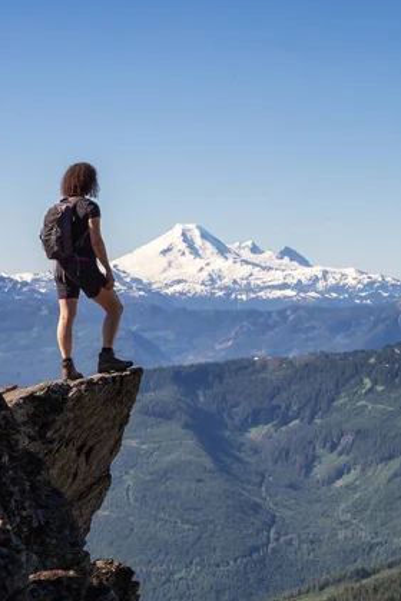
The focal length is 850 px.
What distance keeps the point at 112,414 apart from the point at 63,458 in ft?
7.37

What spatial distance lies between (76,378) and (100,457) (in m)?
2.46

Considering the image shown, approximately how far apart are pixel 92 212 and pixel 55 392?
13.7 ft

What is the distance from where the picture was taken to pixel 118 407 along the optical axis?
2148cm

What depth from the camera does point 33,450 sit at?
17099 mm

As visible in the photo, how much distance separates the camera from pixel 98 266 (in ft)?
66.7

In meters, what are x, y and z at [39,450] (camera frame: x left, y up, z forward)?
(3.46, -3.21, 17.92)

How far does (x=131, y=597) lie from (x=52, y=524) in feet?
11.3

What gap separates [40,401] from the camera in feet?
60.6

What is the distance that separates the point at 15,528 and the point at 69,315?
780 cm

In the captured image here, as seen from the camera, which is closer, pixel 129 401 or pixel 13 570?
pixel 13 570

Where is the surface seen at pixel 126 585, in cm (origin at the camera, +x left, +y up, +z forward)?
(153, -595, 1730)

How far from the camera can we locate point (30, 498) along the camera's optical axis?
15.2 m

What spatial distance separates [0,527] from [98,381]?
9040mm

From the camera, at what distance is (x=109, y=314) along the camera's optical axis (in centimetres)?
2146

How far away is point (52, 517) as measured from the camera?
15.2m

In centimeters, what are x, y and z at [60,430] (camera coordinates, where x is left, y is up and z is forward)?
(315, -292, 1888)

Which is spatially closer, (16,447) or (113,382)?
(16,447)

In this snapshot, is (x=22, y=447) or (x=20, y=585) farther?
(x=22, y=447)

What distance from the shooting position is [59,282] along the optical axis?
21.0 m

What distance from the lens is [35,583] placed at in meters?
11.4

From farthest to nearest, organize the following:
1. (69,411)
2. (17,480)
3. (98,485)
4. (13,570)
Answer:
(98,485) > (69,411) > (17,480) > (13,570)

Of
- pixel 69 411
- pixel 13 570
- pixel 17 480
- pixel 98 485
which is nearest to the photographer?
pixel 13 570
